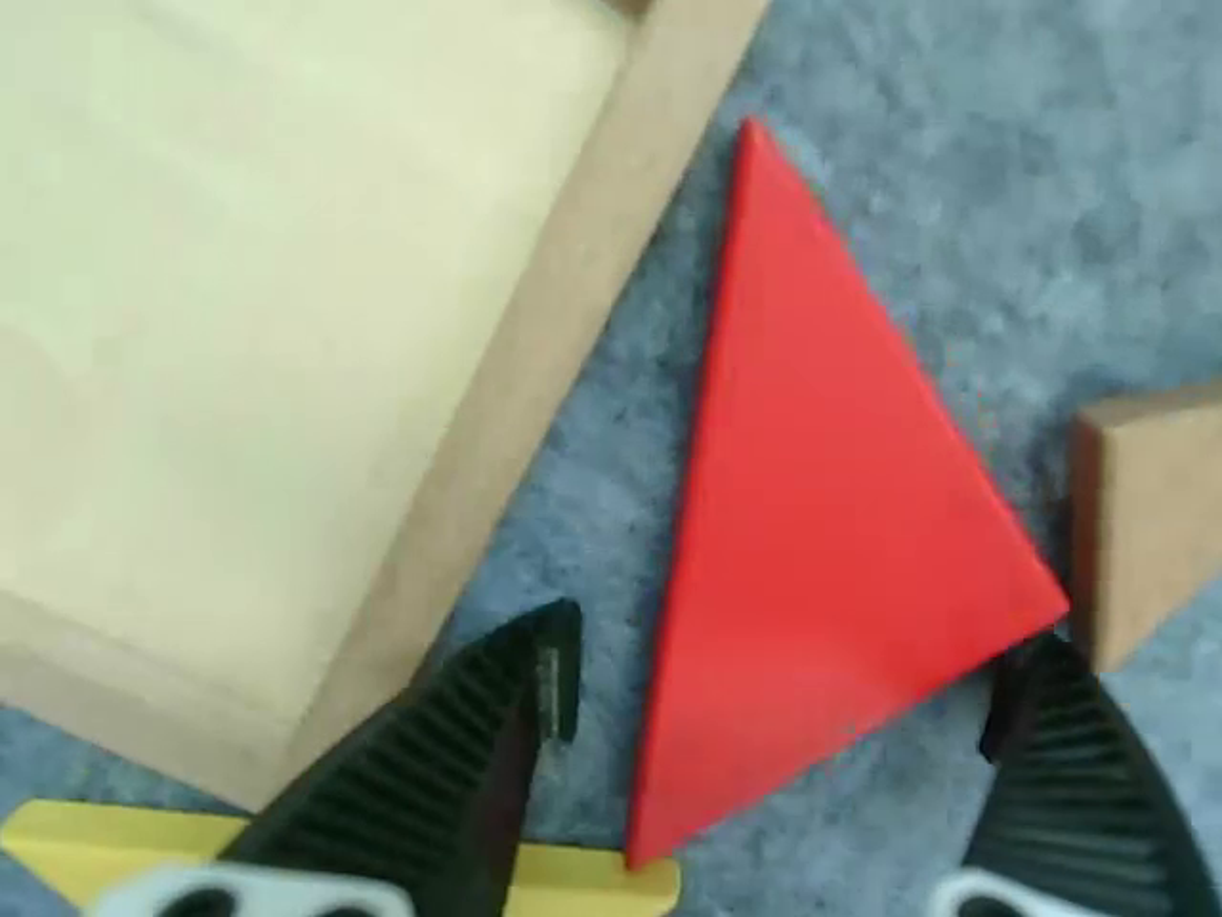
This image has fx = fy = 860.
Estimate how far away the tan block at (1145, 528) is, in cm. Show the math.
Physical size: about 2.9 cm
Edges: (1145, 394), (1145, 637)
Size in the image = 637 - 394 = 243 px
Depth = focal length * physical size / size in the image = 860 * 2.9 / 243 = 10.3 cm
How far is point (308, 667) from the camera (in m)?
0.113
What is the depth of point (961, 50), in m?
0.092
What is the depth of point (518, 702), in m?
0.099
